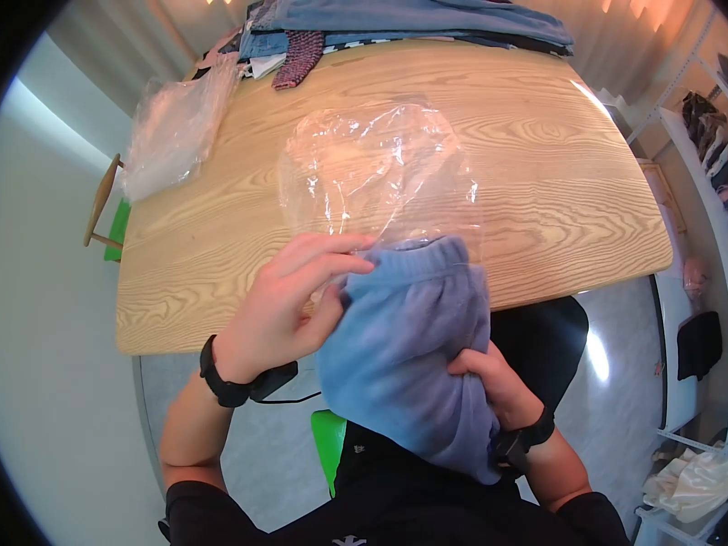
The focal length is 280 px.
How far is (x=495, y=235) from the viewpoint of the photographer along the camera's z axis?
347mm

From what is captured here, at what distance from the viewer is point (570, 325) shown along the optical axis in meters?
0.371

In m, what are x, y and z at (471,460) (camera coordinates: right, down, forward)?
(0.114, 0.207, 0.241)

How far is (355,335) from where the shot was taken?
0.839 feet

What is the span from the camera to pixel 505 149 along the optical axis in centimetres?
37.1

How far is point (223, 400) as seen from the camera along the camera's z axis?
0.217m

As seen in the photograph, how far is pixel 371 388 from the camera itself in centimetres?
25.3

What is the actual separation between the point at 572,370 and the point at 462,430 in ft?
0.959

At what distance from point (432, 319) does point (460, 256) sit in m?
0.063

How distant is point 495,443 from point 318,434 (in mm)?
498

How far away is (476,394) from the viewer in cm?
24.6

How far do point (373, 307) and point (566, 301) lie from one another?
0.348 metres

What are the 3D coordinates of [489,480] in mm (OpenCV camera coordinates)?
(144, 249, 242)

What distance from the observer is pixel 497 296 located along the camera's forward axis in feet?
1.067

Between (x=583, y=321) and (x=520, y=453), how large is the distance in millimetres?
258

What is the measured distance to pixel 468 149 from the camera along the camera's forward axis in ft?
1.246

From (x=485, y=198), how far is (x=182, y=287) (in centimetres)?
51.9

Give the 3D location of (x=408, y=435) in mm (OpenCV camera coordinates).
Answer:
(45, 175, 263)
